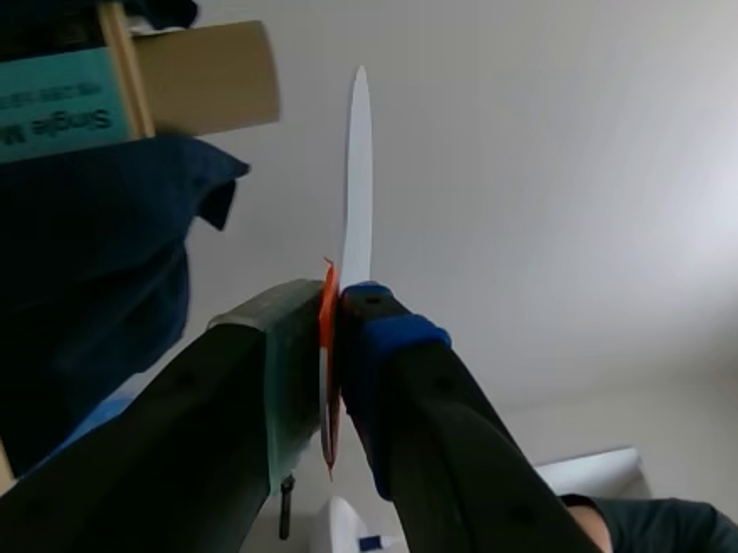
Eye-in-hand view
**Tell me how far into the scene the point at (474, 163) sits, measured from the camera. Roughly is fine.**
1.2 m

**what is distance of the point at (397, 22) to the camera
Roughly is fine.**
1.0 m

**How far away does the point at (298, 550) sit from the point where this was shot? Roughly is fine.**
2.3 m

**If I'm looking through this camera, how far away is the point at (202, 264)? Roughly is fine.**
1.4 m

